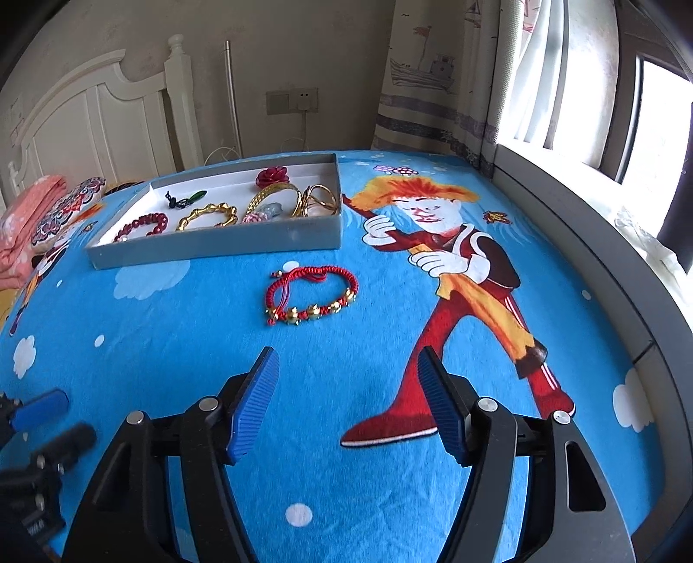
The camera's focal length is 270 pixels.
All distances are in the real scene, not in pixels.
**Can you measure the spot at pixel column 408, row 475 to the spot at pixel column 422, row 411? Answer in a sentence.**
The direct distance between the spot at pixel column 408, row 475 and the spot at pixel column 422, row 411 works out to 3.6 centimetres.

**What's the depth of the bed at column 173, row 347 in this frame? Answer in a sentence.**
The depth of the bed at column 173, row 347 is 15.2 centimetres.

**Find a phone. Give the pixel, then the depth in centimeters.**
The camera can't see the phone from here.

